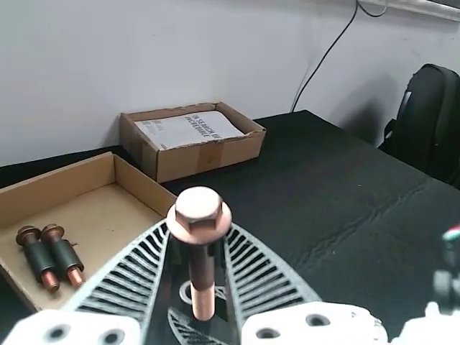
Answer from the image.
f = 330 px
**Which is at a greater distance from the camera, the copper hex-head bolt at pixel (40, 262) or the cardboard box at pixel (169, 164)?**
The cardboard box.

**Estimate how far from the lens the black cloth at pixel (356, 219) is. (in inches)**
19.3 in.

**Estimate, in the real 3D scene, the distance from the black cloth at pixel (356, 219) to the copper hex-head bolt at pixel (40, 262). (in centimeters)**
41.3 cm.

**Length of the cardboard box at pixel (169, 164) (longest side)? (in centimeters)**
22.0 cm.

